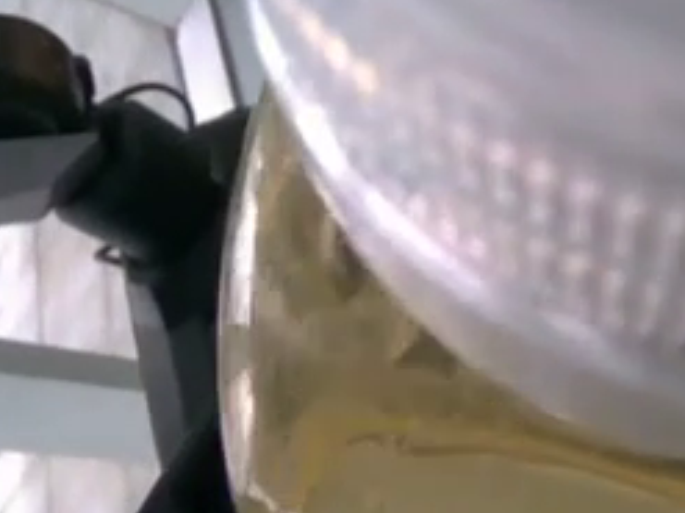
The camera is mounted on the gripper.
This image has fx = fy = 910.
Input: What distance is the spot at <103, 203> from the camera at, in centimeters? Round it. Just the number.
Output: 56
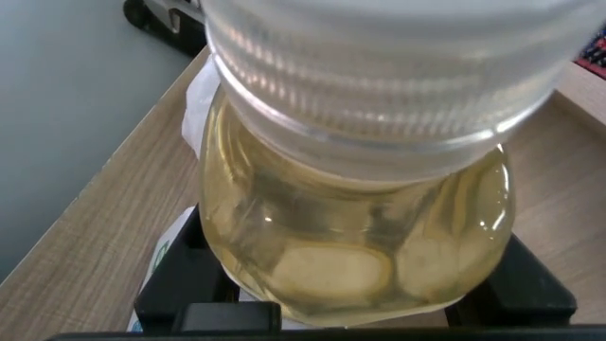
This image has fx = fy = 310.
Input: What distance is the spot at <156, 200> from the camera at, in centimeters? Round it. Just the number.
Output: 23
